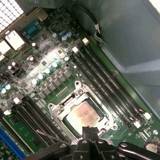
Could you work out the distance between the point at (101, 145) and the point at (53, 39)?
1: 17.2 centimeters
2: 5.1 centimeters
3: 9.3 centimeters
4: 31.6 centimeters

1

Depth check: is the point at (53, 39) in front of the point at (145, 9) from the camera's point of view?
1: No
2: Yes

1

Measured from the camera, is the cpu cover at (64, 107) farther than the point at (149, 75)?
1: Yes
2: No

1

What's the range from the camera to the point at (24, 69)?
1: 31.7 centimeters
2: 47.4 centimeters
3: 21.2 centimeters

3

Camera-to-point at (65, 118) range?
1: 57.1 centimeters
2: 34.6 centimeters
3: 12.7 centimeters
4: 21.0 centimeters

4

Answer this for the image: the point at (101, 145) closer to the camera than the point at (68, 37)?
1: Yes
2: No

1

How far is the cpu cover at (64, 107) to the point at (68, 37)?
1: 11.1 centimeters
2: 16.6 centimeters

1

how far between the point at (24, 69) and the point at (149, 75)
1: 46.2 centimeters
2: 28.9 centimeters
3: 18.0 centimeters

3

